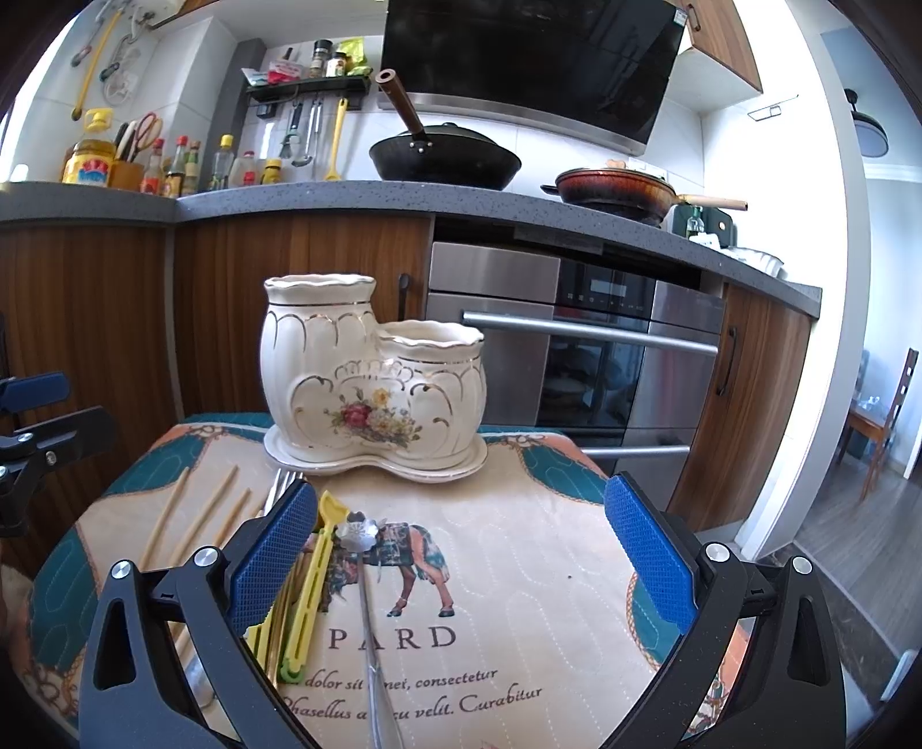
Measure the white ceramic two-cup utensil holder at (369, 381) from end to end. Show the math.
True size: about 13.9 cm
Endpoints: (373, 278), (373, 466)
Size in the image = 466 - 278 = 188 px
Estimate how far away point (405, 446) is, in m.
0.25
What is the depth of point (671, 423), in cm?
63.8
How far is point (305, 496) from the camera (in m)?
0.10
